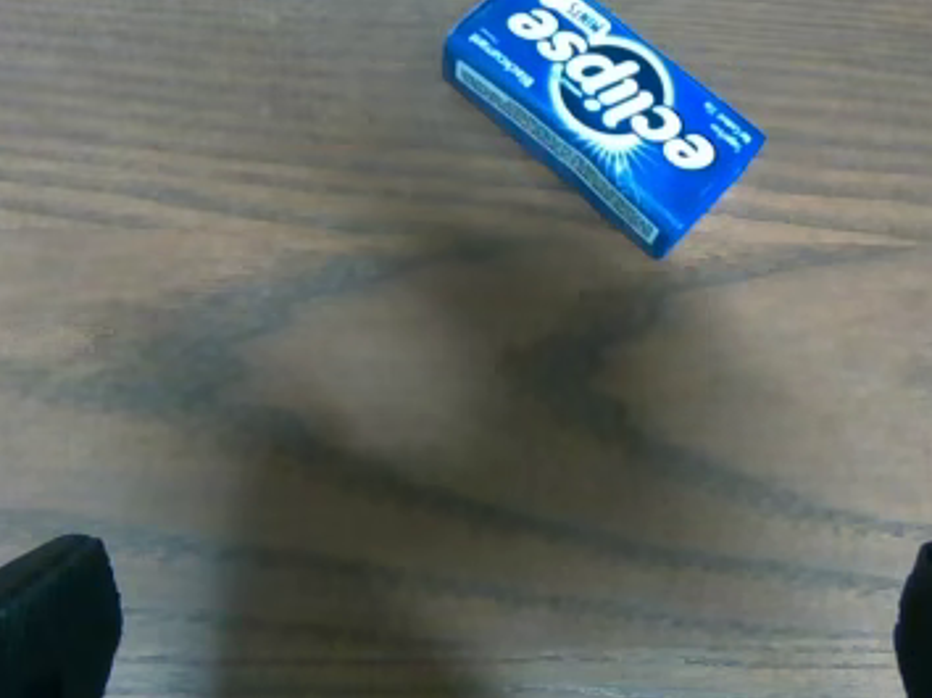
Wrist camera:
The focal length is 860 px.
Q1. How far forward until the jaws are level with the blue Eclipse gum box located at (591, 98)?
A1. approximately 13.7 cm

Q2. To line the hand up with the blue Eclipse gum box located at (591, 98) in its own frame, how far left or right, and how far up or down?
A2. right by 2.2 cm, then up by 2.1 cm

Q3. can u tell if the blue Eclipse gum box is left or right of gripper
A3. right

